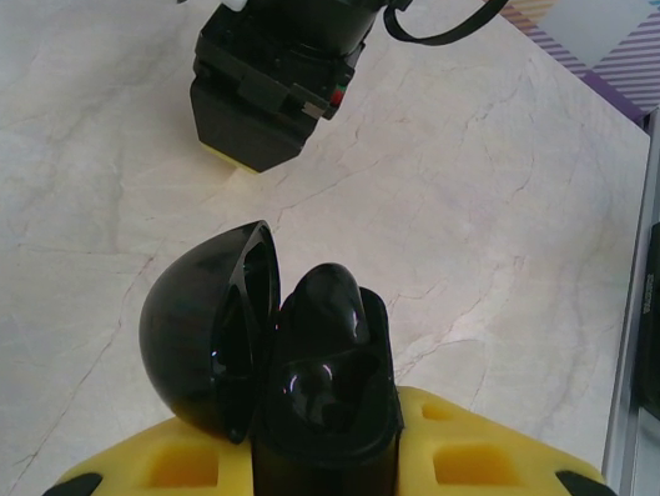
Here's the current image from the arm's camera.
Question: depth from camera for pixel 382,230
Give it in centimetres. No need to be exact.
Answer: Pixel 382,230 sits about 32 centimeters away.

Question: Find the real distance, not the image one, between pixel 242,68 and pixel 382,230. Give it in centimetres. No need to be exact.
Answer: Approximately 15 centimeters.

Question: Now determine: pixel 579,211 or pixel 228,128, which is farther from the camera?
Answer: It would be pixel 579,211.

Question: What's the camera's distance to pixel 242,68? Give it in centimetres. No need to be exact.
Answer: Around 20 centimeters.

